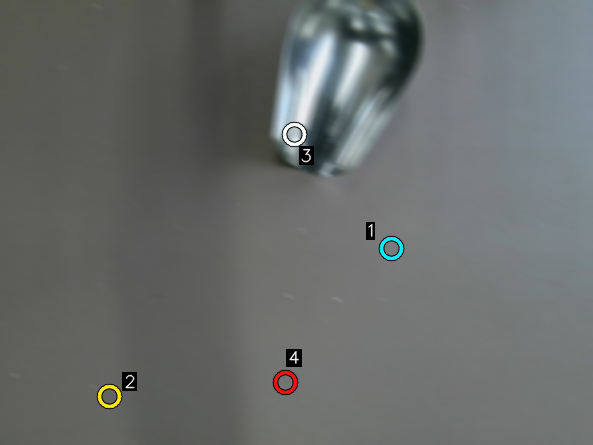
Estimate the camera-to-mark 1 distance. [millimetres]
352
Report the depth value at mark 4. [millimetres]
350
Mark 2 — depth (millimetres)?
346
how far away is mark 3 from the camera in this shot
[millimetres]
330
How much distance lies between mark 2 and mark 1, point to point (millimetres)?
258
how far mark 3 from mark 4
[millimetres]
200
